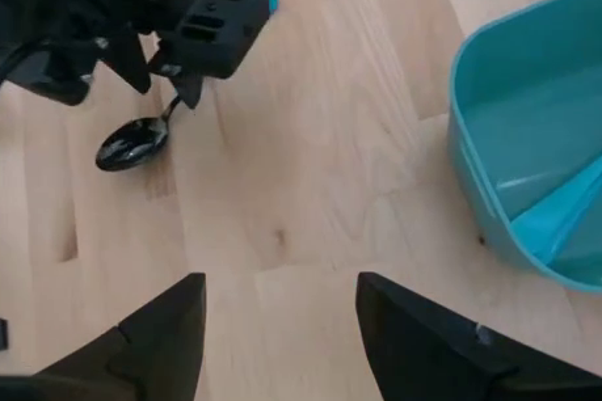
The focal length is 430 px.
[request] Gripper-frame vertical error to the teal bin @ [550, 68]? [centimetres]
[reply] Up: 5.0 centimetres.
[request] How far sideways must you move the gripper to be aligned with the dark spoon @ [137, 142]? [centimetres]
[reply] Left: 9.1 centimetres.
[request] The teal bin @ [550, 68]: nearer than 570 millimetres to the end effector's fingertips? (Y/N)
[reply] Y.
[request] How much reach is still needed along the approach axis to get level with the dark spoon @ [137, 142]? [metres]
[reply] 0.236 metres.
